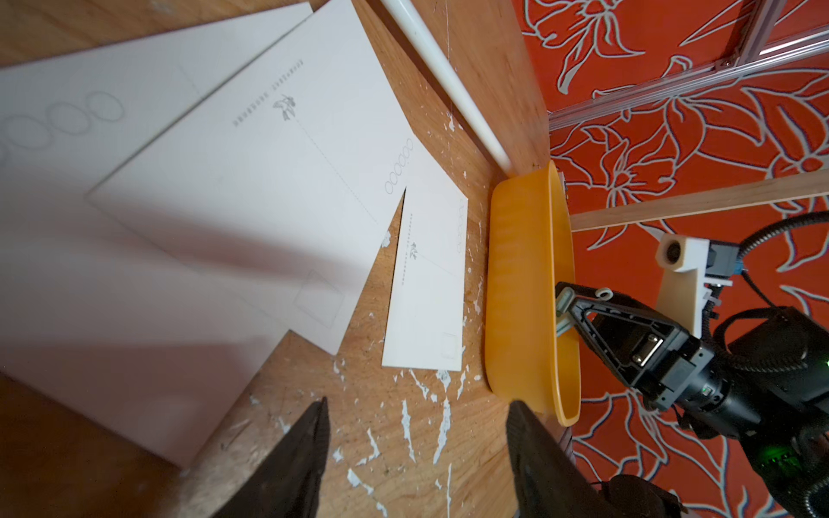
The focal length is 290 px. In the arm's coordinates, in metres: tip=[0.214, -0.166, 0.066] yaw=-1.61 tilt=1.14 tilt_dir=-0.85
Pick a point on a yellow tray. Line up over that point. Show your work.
Yellow tray: at (531, 362)
Where the gripper would land: (316, 393)
Error right in the picture ≈ 0.174 m
Error up in the picture ≈ -0.006 m, ignoring height (the point only appears above the landing spot because of the viewpoint)
Picture right, in the arm's axes = (cos(yaw), sin(yaw)) = (cos(-1.61), sin(-1.61)) = (-0.039, -0.999)
Picture up, in the arm's axes = (-sin(yaw), cos(yaw)) = (0.999, -0.039)
Move = error right × picture right + error up × picture up = 0.174 × (-0.039, -0.999) + (-0.006) × (0.999, -0.039) = (-0.013, -0.174) m
New position = tip + move = (0.214, -0.166) + (-0.013, -0.174) = (0.201, -0.340) m
Distance to move = √((-0.013)² + (-0.174)²) = 0.174 m
Lined up before moving (within 0.02 m)? 0.174 ≥ 0.02, so no
